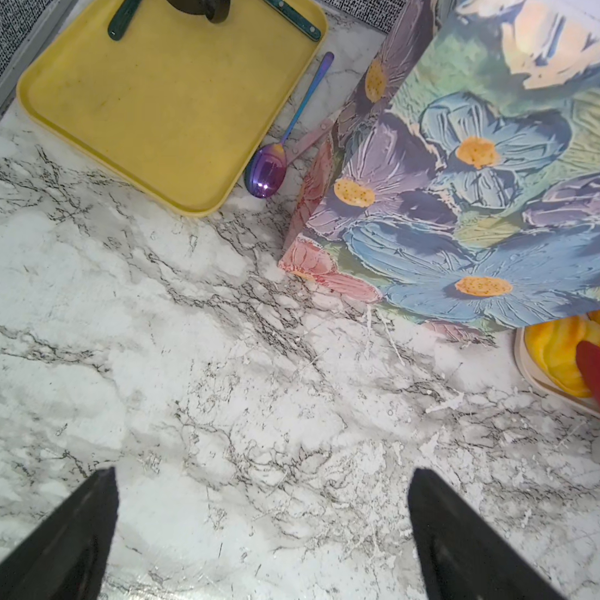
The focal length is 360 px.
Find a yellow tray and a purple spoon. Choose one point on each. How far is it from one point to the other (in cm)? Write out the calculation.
Yellow tray: pixel (164, 100), depth: about 37.9 cm
Purple spoon: pixel (266, 170), depth: about 36.9 cm
Offset across the image: about 12.8 cm
Depth offset = 37.9 - 36.9 = 1.0 cm
Distance = sqrt(offset across the image^2 + depth offset^2) = sqrt(12.8^2 + 1.0^2) = 12.8 cm
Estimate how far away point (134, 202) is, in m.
0.349
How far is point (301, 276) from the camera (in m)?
0.363
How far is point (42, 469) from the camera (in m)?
0.285
